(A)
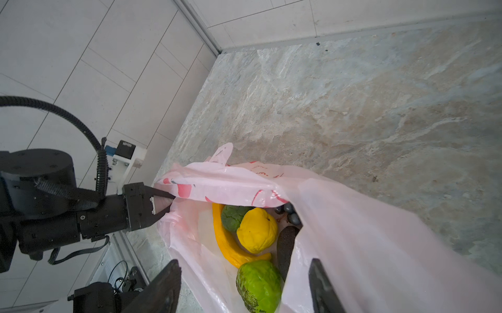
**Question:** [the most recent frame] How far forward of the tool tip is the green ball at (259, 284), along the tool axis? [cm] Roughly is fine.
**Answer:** Looking down the gripper's axis, the fingertips are behind the green ball at (259, 284) by 8 cm.

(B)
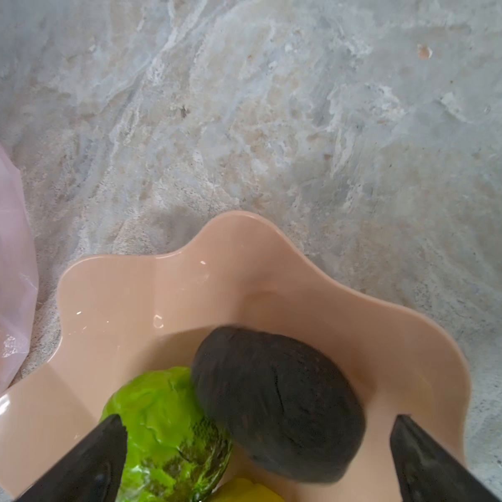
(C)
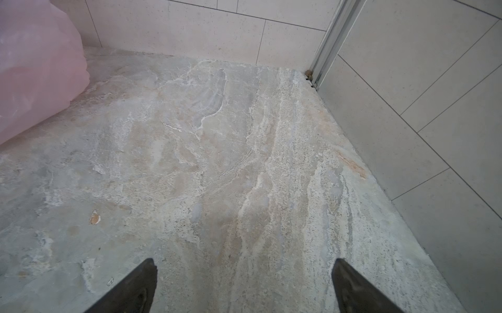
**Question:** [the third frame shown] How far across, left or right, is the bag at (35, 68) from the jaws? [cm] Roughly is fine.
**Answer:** Relative to the jaws, the side-to-side position of the bag at (35, 68) is 21 cm left.

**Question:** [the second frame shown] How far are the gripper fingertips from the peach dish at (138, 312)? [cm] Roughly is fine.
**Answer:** The distance from the fingertips to the peach dish at (138, 312) is 11 cm.

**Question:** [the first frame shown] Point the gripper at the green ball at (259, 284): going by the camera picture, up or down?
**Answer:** To point straight at the green ball at (259, 284), the robot's hand shifts in its camera picture down.

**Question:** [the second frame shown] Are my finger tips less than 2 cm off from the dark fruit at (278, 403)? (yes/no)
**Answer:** no

